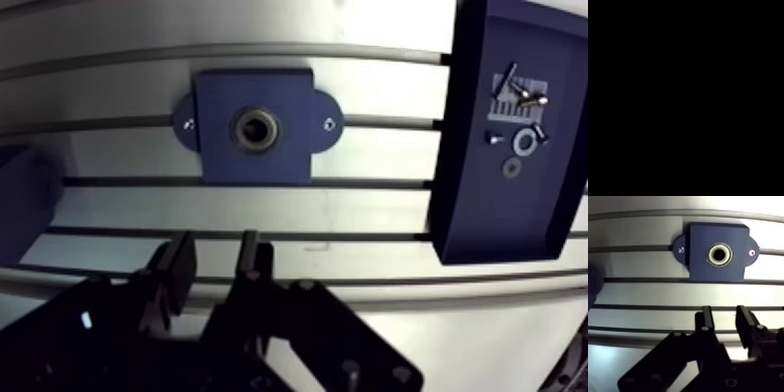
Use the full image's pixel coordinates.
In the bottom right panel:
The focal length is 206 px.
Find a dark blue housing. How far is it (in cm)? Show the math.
Location: (703, 266)
Opposite edges: (672, 250), (759, 254)
Size in the image = sqrt((759 - 672)^2 + (254 - 250)^2) = 87 px
Physical size ≈ 12.0 cm
Depth = focal length * physical size / size in the image = 206 * 12.0 / 87 = 28.4 cm
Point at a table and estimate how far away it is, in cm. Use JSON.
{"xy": [622, 263], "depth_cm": 28.9}
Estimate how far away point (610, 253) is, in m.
0.280
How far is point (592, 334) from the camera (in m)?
0.361
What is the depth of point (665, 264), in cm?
28.9
